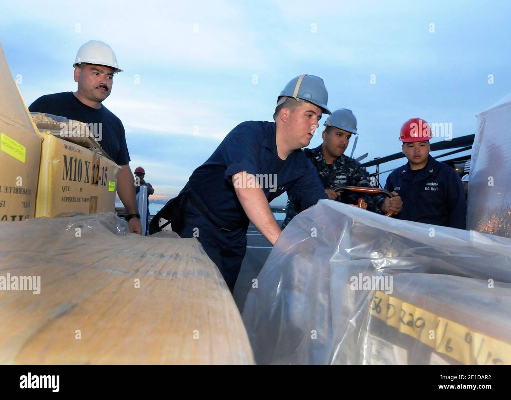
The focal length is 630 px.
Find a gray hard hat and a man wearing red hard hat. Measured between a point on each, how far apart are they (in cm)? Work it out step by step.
Gray hard hat: pixel (306, 91), depth ≈ 293.7 cm
Man wearing red hard hat: pixel (427, 181), depth ≈ 439.9 cm
Gap in the image plane ≈ 103.1 cm
Depth gap = 439.9 - 293.7 = 146.2 cm
Straight-line distance = √(gap in the image plane² + depth gap²) = √(103.1² + 146.2²) = 178.9 cm
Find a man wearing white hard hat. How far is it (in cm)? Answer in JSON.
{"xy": [97, 115], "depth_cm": 367.2}
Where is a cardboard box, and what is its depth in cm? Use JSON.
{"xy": [74, 178], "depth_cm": 254.3}
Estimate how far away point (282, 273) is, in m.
2.207
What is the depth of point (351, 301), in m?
1.885
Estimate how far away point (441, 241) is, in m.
1.942
